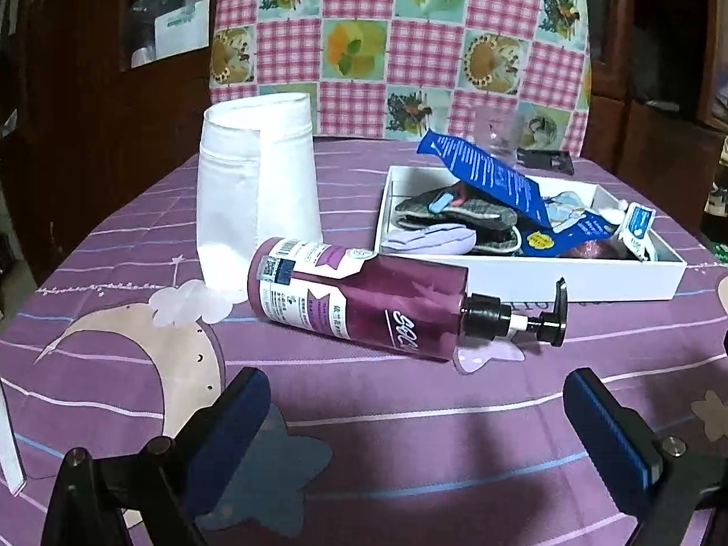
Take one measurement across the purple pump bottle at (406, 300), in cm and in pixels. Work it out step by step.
Physical span ≈ 5.3 cm
Endpoints: (399, 351), (413, 259)
Span in the image = √((413 - 399)² + (351 - 259)²) = 93 px
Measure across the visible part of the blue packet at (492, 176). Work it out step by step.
Physical span ≈ 12.8 cm
Endpoints: (424, 136), (546, 209)
Span in the image = √((546 - 424)² + (209 - 136)²) = 142 px
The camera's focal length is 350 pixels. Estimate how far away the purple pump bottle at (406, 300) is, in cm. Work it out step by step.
Depth = focal length · physical span / span in the image = 350 · 5.3 / 93 = 19.9 cm
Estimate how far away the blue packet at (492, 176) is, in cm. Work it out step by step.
Depth = focal length · physical span / span in the image = 350 · 12.8 / 142 = 31.5 cm
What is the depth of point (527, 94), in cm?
58.8
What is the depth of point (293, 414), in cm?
17.0
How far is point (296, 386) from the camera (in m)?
0.186
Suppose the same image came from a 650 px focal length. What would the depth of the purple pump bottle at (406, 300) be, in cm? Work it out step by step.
Depth = focal length · physical span / span in the image = 650 · 5.3 / 93 = 37.0 cm
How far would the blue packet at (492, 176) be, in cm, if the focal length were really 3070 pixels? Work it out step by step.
Depth = focal length · physical span / span in the image = 3070 · 12.8 / 142 = 276.7 cm
